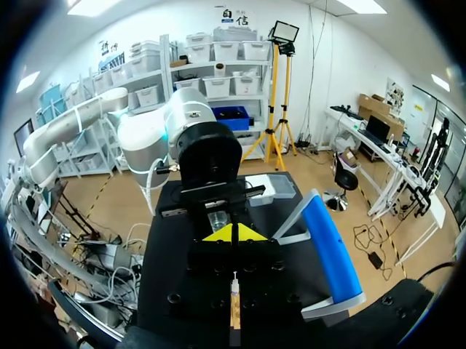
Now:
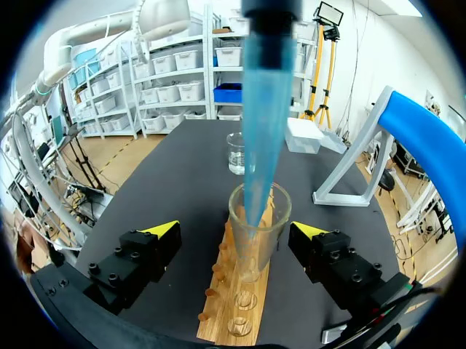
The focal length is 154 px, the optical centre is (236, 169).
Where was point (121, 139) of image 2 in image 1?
[98, 178]
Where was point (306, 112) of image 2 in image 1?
[266, 131]
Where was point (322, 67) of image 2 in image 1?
[278, 83]
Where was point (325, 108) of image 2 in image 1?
[285, 122]
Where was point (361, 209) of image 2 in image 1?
[305, 242]
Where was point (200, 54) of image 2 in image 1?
[161, 90]
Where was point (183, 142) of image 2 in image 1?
hidden
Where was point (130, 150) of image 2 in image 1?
[110, 189]
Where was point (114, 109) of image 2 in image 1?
[86, 147]
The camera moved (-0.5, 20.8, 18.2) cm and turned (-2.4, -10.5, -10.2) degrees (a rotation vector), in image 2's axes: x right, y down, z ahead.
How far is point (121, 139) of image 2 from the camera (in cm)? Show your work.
Match in image 1: (98, 178)
Lens distortion: too large to triangulate
Depth ≈ 218.7 cm
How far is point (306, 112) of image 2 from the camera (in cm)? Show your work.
Match in image 1: (266, 131)
Lens distortion: too large to triangulate
Depth ≈ 147.2 cm
